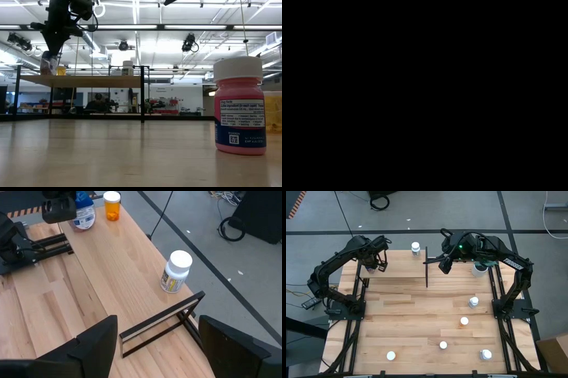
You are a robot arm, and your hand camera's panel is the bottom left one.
Query: left or right of the jaws: the white bottle seen at column 176, row 272
Result: That's right.
